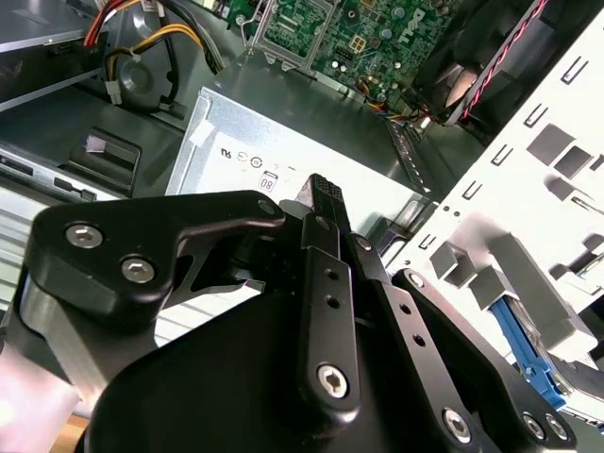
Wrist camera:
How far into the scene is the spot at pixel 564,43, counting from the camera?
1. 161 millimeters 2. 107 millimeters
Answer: 1
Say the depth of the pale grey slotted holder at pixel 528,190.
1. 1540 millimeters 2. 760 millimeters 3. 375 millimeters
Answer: 3
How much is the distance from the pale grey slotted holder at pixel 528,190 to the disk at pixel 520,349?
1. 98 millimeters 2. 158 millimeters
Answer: 2
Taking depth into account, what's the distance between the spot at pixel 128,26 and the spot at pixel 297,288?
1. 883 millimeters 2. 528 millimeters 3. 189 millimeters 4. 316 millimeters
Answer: 4
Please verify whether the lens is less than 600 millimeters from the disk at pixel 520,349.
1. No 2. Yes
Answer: 2
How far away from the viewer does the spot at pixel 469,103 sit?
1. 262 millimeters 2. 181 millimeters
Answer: 2
